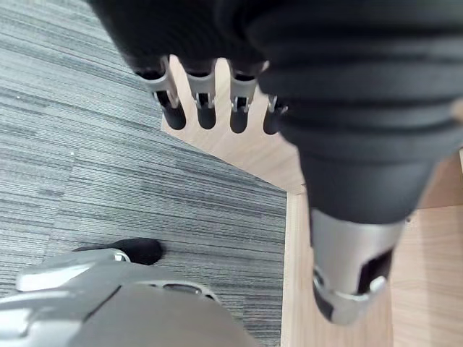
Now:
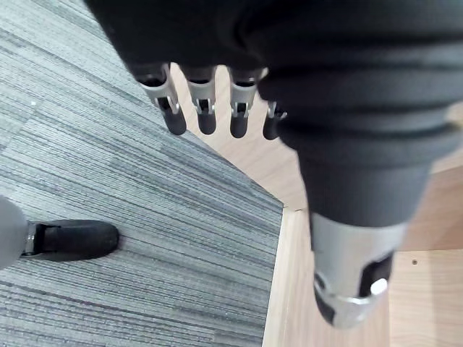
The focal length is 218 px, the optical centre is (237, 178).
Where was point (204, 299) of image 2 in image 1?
[233, 275]
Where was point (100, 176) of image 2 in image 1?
[136, 199]
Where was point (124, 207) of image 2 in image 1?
[159, 218]
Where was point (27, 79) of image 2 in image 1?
[60, 134]
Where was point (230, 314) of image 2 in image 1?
[254, 283]
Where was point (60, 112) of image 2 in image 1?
[93, 155]
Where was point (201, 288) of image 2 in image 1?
[229, 268]
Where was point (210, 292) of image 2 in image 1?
[237, 269]
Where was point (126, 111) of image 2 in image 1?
[142, 140]
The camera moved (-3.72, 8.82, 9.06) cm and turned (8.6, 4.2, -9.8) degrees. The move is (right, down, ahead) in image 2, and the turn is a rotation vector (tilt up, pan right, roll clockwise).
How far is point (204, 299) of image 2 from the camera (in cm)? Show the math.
In image 1: (233, 275)
Lens distortion: small
Corrected for the turn = (233, 275) rotated by (-8.6, -4.2, 9.8) degrees = (195, 314)
Disparity in y = 314 - 299 = 15 px
Pixels from centre = 314 - 178 = 136 px
Depth = (focal length · move down - pixels from centre · move ahead) / disparity = (218 · 8.82 - 136 · 9.06) / 15 = (1922.76 - 1232.16) / 15 = 690.6 / 15 = 46.0 cm
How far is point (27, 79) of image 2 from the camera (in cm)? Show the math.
In image 1: (60, 134)
Lens distortion: small
Corrected for the turn = (60, 134) rotated by (-8.6, -4.2, 9.8) degrees = (46, 134)
Disparity in y = 134 - 79 = 55 px
Pixels from centre = 134 - 178 = -44 px
Depth = (focal length · move down - pixels from centre · move ahead) / disparity = (218 · 8.82 - (-44) · 9.06) / 55 = (1922.76 - (-398.64)) / 55 = 2321.4 / 55 = 42.2 cm
